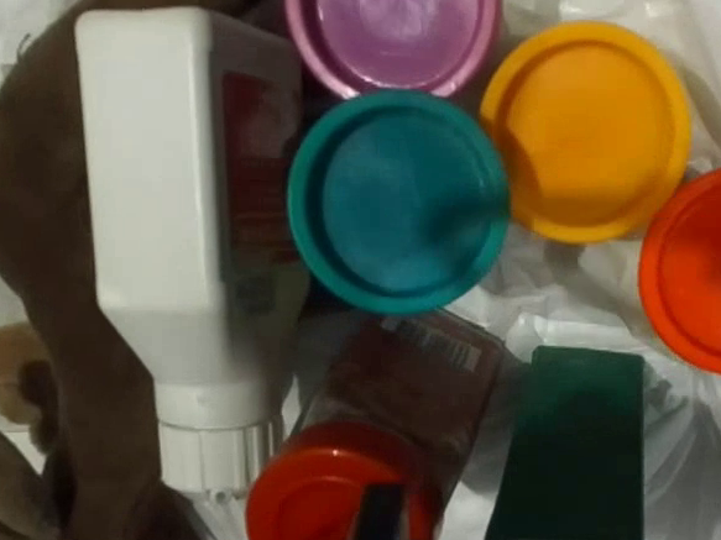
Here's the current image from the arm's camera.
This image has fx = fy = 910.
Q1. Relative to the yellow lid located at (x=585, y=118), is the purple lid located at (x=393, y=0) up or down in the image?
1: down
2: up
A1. 2

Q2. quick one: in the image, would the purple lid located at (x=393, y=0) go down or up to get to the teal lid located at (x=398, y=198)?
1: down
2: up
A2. 1

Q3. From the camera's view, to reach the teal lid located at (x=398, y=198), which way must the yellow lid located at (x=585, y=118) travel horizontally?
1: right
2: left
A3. 2

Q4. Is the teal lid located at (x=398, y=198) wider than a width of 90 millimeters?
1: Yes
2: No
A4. 2

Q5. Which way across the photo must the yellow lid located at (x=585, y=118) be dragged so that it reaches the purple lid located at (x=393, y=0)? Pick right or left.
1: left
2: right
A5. 1

